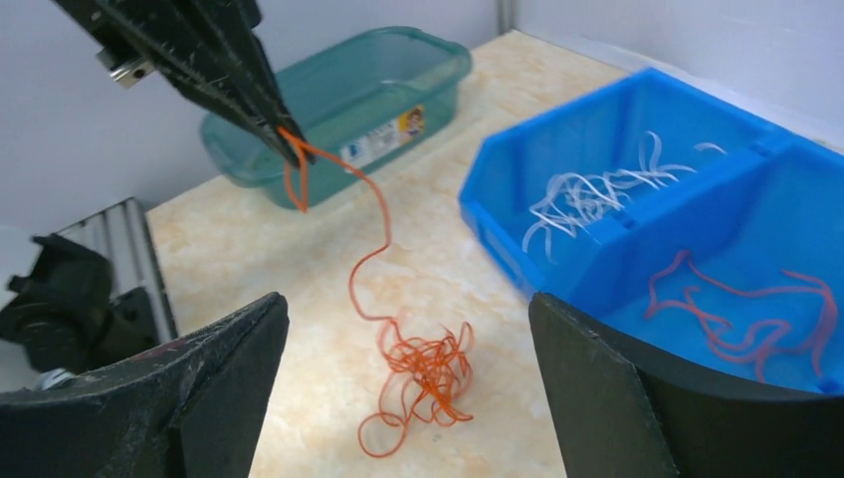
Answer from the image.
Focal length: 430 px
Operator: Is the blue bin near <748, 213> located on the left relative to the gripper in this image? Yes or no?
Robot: No
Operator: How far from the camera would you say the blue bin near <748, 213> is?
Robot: About 379 millimeters
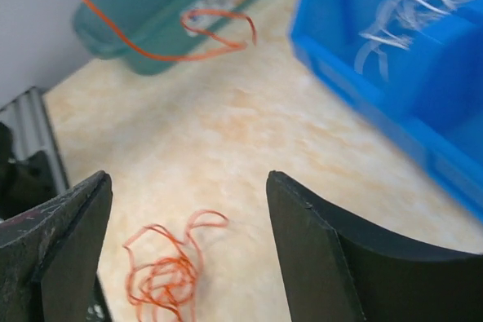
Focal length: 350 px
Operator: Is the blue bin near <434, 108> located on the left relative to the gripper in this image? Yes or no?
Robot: No
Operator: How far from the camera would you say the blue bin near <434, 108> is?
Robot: About 275 millimeters
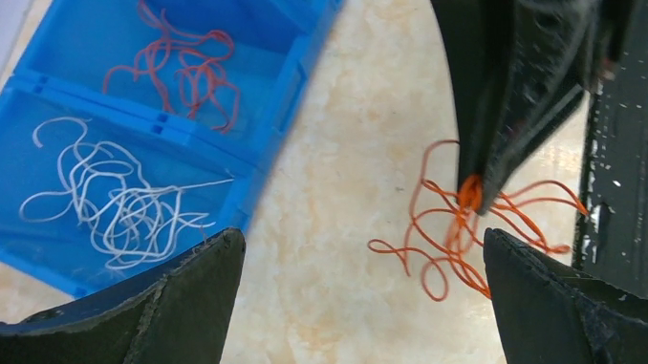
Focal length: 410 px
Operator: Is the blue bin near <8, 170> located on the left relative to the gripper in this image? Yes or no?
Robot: Yes
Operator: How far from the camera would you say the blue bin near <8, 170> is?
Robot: About 390 millimeters
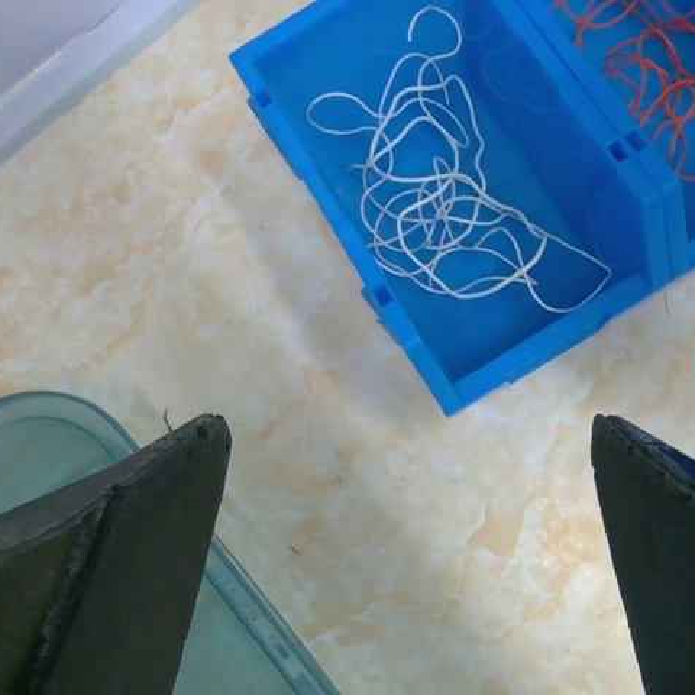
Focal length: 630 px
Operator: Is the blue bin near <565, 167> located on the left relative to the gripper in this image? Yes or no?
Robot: No
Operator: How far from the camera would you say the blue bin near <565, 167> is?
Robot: About 378 millimeters
